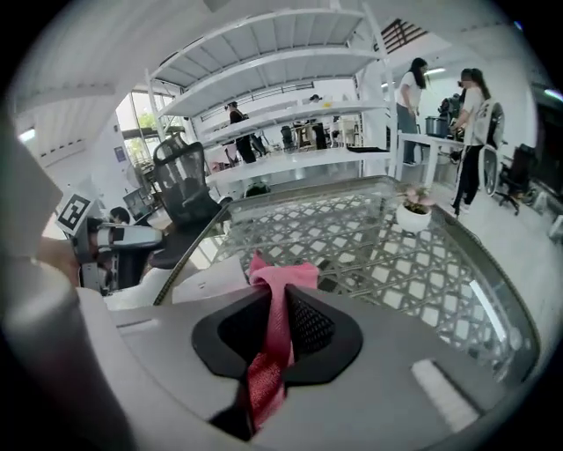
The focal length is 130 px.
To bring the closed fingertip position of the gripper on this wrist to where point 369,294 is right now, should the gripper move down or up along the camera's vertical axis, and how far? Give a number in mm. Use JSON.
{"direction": "down", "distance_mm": 44}

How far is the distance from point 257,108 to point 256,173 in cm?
632.7

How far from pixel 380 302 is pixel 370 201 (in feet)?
0.865

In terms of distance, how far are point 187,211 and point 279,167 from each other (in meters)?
0.829

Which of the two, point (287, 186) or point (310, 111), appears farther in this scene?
point (287, 186)

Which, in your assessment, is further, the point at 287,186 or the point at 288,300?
the point at 287,186

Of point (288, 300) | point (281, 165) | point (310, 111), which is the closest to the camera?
point (288, 300)

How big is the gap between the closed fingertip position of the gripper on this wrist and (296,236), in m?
0.175

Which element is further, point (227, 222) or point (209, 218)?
point (209, 218)

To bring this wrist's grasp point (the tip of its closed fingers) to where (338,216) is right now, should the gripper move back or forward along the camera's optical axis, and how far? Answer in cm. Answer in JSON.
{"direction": "forward", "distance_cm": 19.0}

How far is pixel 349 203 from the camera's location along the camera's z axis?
32.7 cm

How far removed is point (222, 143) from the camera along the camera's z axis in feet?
4.636

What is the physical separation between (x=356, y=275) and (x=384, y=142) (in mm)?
1720

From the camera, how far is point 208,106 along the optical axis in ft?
3.570

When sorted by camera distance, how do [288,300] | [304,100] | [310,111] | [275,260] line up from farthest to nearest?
[304,100] → [310,111] → [275,260] → [288,300]

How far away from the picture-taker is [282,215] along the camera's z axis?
14.09 inches

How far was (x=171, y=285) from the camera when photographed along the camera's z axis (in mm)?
219

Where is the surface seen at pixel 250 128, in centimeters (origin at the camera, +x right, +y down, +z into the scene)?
(-32.7, -94.8, 117.8)

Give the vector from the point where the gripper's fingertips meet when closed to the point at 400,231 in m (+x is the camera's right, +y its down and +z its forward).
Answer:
(0.236, -0.033, 0.100)

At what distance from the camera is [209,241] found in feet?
1.072

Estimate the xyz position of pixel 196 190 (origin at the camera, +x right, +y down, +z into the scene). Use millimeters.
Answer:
(-653, -230, 898)

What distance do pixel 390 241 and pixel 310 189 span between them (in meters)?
0.297

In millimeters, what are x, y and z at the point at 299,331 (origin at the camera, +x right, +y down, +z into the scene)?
(12, 80, 79)

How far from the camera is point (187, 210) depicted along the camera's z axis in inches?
36.99

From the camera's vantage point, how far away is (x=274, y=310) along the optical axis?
0.296 ft

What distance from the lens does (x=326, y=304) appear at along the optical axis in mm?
67

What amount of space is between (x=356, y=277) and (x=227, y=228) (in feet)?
1.100
